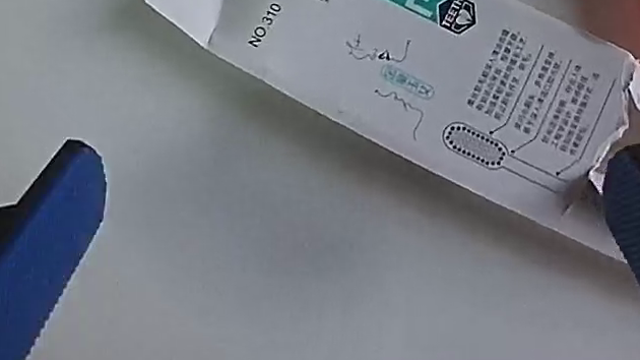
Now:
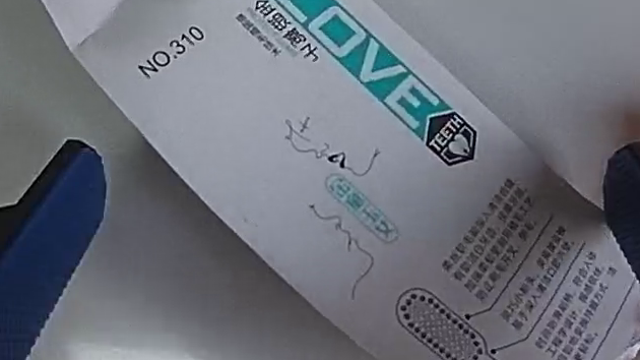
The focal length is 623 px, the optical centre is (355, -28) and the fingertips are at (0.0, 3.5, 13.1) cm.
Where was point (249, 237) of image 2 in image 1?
[345, 121]
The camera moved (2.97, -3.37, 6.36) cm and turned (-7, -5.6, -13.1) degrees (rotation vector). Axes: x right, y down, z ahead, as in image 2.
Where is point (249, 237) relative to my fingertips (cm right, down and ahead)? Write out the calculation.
Match in image 1: (345, 121)
Lens distortion: too large to triangulate
Estimated depth ≈ 10.3 cm
Right of the camera ≈ -1.9 cm
Down from the camera ≈ 4.7 cm
From the fingertips = (right, down, depth) − fingertips = (-1.9, 4.7, 10.3) − (0.0, 3.5, 13.1) = (-1.9, 1.2, -2.8) cm
Would the fingertips close on that exact spot? maybe
